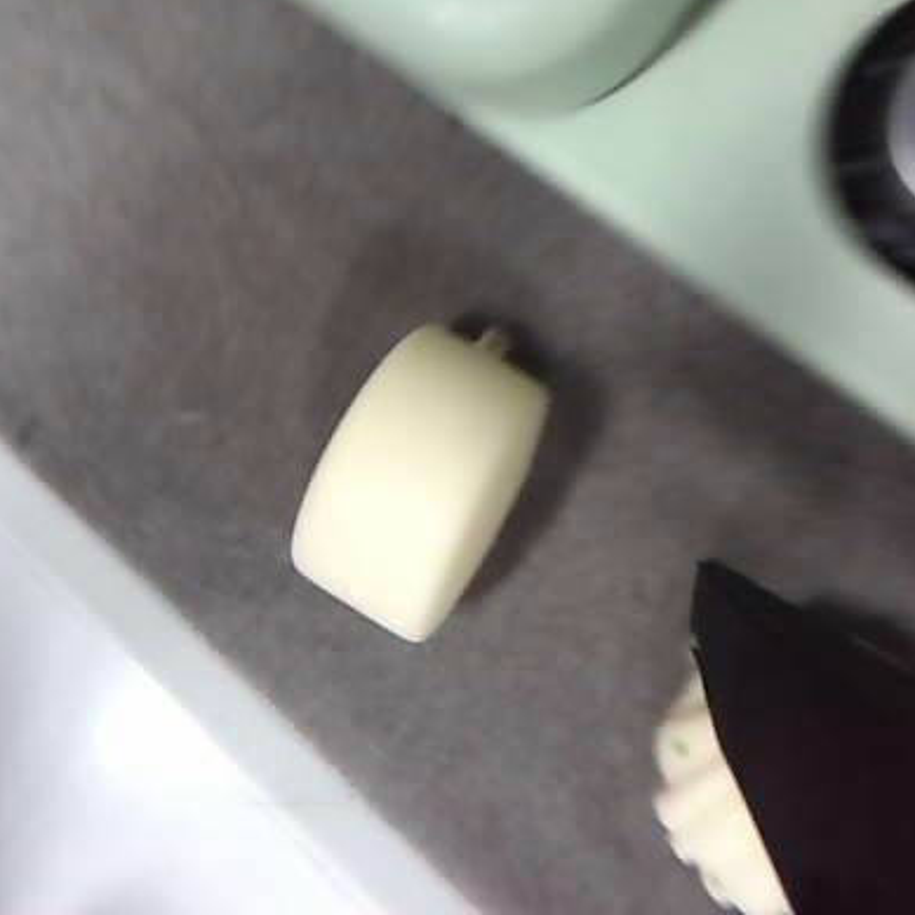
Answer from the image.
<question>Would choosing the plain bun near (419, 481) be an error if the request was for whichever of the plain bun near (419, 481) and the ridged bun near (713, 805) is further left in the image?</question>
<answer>no</answer>
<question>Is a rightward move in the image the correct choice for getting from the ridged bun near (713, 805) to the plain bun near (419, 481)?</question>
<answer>no</answer>
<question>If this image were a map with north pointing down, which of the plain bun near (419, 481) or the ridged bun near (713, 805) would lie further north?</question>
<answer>the ridged bun</answer>
